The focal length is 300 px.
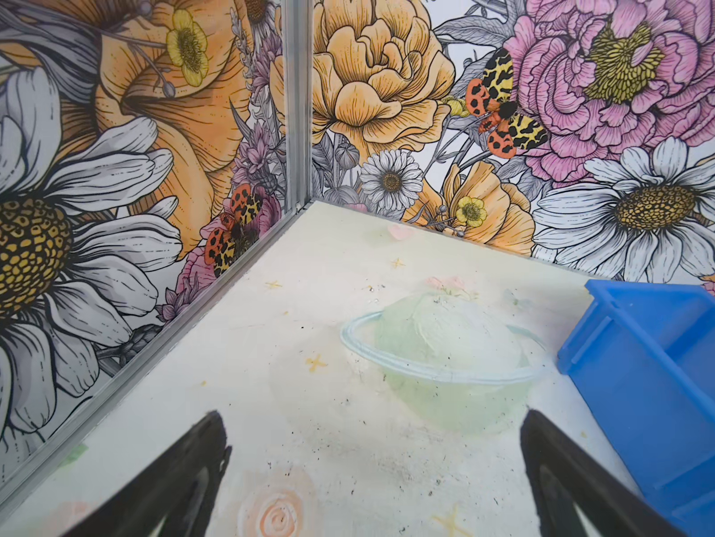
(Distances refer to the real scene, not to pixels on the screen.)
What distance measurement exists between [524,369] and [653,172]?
1.225 feet

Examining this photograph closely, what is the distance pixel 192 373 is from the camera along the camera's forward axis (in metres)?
0.321

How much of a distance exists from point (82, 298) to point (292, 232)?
28.4 centimetres

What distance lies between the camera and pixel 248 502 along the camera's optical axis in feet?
0.807

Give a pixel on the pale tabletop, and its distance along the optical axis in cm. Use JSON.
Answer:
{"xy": [282, 372], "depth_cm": 33.2}

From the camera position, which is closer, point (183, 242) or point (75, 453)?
point (75, 453)

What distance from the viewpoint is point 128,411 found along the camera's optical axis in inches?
11.36

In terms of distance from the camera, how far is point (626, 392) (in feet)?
0.922

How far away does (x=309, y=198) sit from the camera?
0.671 meters

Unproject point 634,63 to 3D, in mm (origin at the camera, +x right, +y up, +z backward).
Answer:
(384, 265, -383)

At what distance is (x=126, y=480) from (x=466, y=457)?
284 mm

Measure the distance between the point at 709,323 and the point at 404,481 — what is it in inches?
14.91

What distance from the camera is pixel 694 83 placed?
1.222 feet

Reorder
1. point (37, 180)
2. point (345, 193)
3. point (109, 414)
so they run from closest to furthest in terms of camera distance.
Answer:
point (37, 180)
point (109, 414)
point (345, 193)

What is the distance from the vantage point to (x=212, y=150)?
40.7cm

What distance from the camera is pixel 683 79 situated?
374mm

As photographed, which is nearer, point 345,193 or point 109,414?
point 109,414

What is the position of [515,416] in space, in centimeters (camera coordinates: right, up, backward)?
(16.9, -14.7, -31.5)
